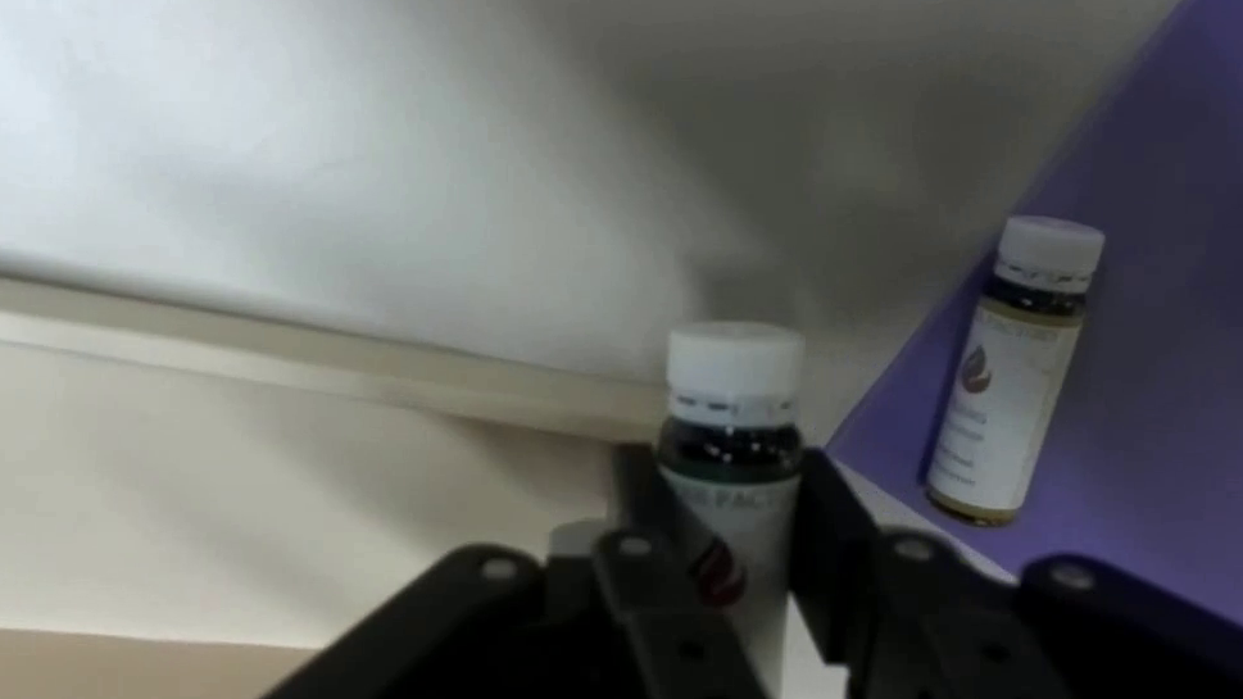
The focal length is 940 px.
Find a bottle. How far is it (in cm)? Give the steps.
Position in the image: (1030, 311)
Opposite edges: (964, 518), (1059, 220)
Apparent size = √((1059 − 964)² + (518 − 220)²) = 313 px
Real size ≈ 7.6 cm
Distance from the camera = focal length × real size / apparent size = 940 × 7.6 / 313 = 22.8 cm
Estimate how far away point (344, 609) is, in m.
0.24
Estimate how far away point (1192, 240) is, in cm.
25.0
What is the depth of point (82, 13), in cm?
17.2
